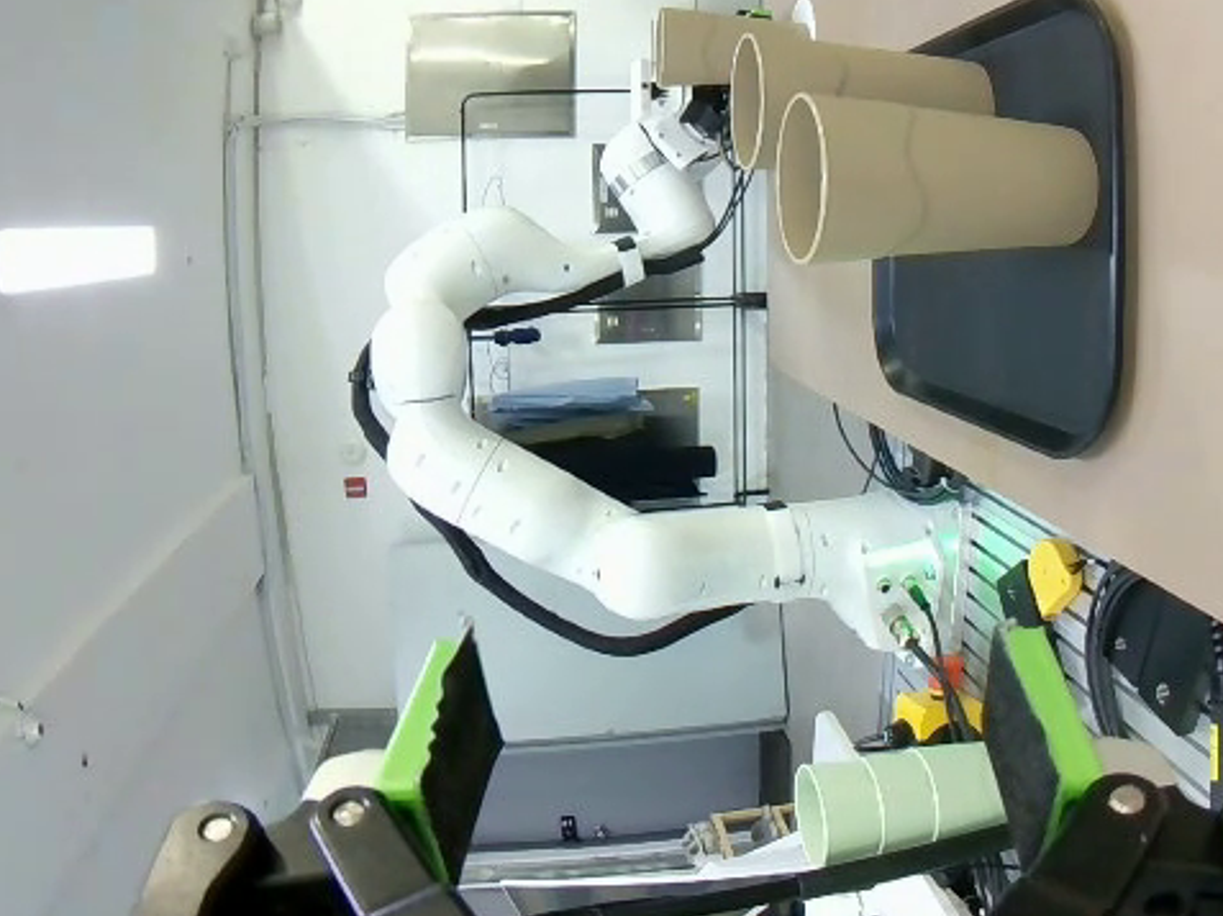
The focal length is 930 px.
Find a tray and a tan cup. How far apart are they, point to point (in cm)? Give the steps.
Tray: at (1001, 337), depth ~ 57.6 cm
Tan cup: at (880, 178), depth ~ 42.4 cm
Gap in the image plane ~ 12.2 cm
Depth gap = 57.6 - 42.4 = 15.2 cm
Total distance = sqrt(gap in the image plane**2 + depth gap**2) = sqrt(12.2**2 + 15.2**2) = 19.5 cm
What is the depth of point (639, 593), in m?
0.913
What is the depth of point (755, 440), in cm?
434.8
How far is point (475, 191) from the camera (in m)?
4.089
